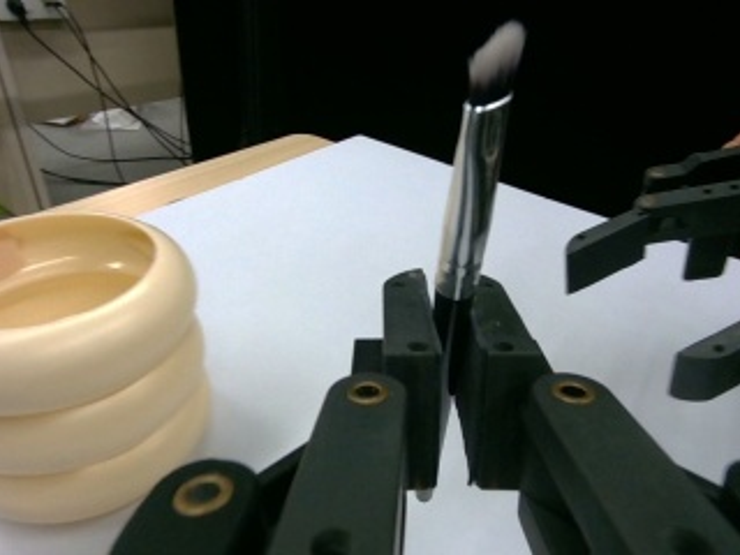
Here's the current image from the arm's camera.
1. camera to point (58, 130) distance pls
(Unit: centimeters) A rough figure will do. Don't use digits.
Two hundred twenty-four centimetres.
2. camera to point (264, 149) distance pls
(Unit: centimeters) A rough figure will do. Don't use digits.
Sixty-two centimetres.
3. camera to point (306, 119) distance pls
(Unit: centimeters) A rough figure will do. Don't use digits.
One hundred thirty-five centimetres.
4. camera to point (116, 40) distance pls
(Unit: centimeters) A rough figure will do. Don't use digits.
One hundred fifty-three centimetres.
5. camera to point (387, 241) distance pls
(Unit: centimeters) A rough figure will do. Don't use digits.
Forty-two centimetres.
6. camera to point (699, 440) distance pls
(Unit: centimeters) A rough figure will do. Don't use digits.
Twenty-seven centimetres.
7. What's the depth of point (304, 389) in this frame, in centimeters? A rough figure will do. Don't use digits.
Twenty-eight centimetres.
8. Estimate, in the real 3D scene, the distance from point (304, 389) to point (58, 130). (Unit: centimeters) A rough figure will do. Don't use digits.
Two hundred forty-six centimetres.
